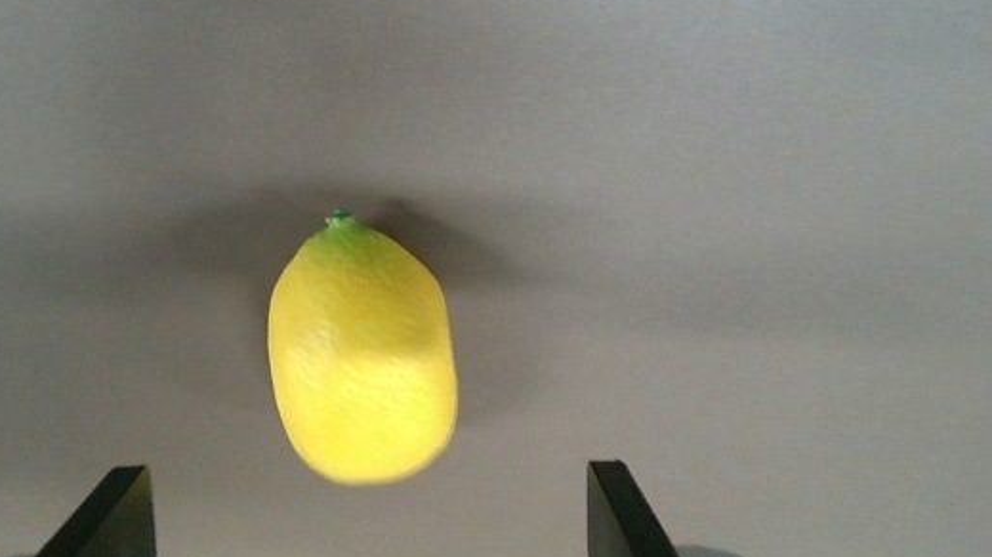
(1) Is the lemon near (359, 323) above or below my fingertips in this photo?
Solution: Above.
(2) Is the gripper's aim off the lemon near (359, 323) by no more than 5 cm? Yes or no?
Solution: Yes.
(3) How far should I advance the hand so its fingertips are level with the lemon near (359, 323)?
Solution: About 5.3 cm.
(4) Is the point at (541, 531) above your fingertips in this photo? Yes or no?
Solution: No.
